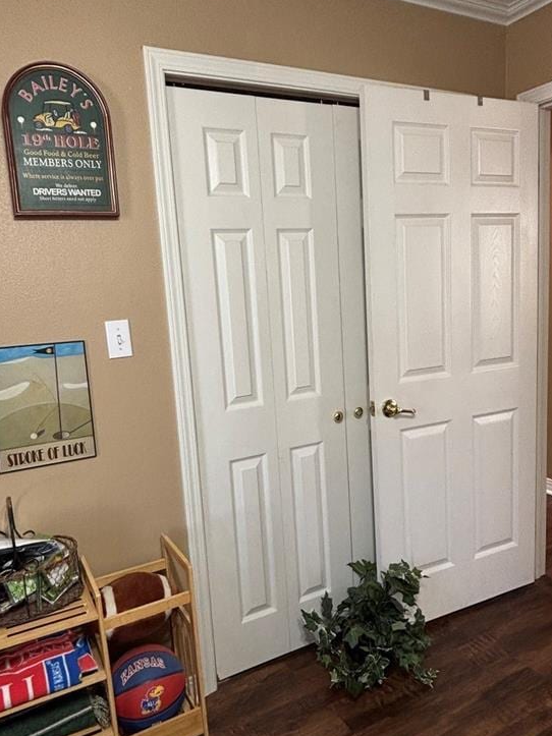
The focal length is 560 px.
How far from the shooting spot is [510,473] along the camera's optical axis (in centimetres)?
244

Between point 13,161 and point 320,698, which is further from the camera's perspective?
point 320,698

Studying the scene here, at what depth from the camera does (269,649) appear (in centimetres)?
211

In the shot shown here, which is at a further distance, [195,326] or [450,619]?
[450,619]

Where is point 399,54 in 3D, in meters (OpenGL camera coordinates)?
(0.47, 1.18, -2.14)

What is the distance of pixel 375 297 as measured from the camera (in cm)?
206

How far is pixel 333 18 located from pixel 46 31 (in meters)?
0.98

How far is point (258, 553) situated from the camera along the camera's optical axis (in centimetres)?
205

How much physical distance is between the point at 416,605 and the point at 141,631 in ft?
3.46

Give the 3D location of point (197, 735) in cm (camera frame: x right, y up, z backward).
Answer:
(-23, -109, -165)

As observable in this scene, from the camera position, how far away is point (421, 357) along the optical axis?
217 centimetres

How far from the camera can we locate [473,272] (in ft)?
7.33

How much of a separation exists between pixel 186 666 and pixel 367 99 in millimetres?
2017

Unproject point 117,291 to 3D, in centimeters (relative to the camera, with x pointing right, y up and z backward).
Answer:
(-49, 24, -174)

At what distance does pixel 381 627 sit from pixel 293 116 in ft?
6.03

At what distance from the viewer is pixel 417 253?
2119mm

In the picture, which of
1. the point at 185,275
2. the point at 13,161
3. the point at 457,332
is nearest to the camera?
the point at 13,161

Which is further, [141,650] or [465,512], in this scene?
[465,512]

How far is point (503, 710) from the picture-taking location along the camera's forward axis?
1.83m

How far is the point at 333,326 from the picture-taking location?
2.12 metres

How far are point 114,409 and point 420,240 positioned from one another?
1264 mm

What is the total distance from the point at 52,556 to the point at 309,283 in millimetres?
1219

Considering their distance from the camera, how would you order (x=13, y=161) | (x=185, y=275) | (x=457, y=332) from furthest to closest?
1. (x=457, y=332)
2. (x=185, y=275)
3. (x=13, y=161)
